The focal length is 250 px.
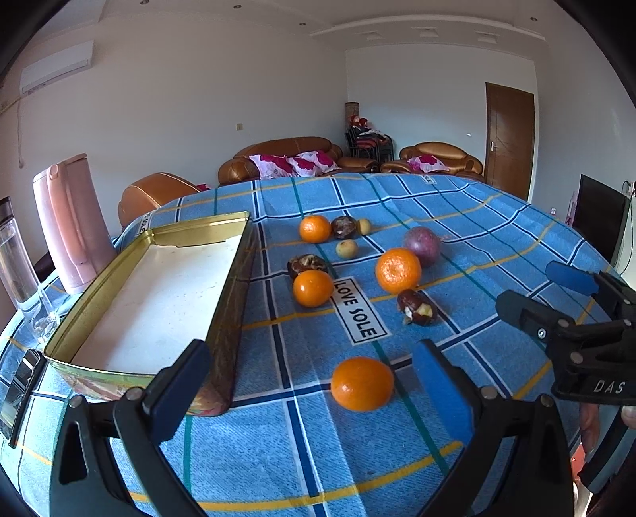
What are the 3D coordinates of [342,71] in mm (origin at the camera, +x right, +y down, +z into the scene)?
(581, -3712, 3354)

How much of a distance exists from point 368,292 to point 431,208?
0.29m

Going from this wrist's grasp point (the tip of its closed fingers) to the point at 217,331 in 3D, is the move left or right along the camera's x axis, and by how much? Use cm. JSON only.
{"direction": "left", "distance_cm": 6.4}

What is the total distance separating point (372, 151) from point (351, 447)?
4.13 metres

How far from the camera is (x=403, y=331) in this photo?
0.20 meters

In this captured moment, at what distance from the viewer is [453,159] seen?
291.0cm

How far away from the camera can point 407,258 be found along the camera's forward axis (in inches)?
9.00

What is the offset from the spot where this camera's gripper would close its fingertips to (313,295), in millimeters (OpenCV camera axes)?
(3, -13, 91)

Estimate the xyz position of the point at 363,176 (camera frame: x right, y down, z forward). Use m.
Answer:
(0.114, -0.207, 0.490)

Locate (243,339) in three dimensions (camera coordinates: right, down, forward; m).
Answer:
(-0.061, 0.060, 0.207)

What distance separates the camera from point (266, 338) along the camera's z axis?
205 millimetres

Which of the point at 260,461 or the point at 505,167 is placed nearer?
the point at 260,461

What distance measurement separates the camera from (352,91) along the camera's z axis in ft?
11.78

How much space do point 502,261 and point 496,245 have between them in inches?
1.89

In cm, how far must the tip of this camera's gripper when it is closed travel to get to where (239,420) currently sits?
8.3

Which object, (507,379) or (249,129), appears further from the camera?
(249,129)

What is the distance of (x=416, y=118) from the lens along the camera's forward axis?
3.26 metres

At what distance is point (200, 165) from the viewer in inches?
90.46

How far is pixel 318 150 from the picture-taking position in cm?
298.6

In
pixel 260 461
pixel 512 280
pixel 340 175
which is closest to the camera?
pixel 260 461

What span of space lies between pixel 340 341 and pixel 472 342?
12.1 cm

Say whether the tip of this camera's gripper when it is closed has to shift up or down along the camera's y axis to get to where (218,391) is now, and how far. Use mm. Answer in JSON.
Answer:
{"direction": "down", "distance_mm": 44}

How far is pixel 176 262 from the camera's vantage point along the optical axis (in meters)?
0.32

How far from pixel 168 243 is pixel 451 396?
42.6cm

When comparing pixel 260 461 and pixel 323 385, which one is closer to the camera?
pixel 260 461

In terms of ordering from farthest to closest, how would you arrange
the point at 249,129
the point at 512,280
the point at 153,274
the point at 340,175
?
the point at 249,129
the point at 340,175
the point at 153,274
the point at 512,280

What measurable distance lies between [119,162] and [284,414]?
258.1 cm
